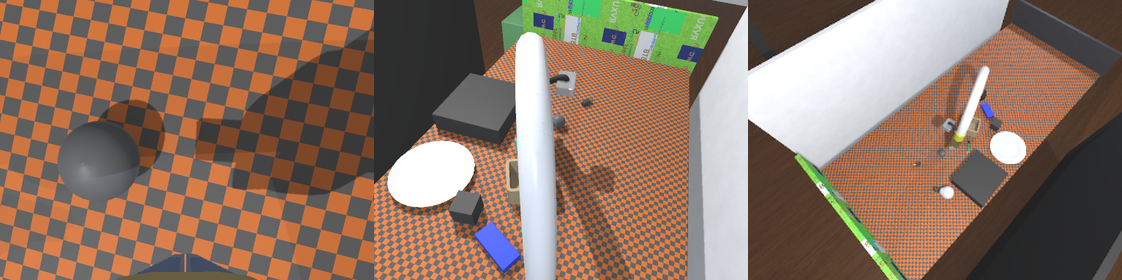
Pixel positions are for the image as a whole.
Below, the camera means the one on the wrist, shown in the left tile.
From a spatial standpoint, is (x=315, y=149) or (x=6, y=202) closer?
(x=315, y=149)

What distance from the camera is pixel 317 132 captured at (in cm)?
17.6

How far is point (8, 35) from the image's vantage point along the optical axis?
196 millimetres

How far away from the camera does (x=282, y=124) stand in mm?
178

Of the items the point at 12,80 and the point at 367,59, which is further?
the point at 12,80

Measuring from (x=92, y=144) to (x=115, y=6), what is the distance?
0.08 meters

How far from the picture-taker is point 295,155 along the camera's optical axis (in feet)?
0.58

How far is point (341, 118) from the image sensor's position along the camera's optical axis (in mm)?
174

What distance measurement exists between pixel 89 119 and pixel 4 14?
7.9cm

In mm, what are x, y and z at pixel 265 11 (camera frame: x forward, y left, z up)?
(178, -41, 67)

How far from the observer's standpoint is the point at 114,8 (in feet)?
0.62

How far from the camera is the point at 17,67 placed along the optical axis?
19.6 centimetres

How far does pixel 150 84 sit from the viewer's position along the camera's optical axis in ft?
0.61

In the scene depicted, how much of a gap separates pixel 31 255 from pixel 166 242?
0.08m

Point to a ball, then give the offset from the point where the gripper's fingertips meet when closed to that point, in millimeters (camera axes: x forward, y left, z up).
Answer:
(98, 161), offset (19, 38, 38)

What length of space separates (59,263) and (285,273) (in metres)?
0.12

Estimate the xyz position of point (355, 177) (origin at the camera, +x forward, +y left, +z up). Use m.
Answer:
(0.174, -0.086, -0.019)
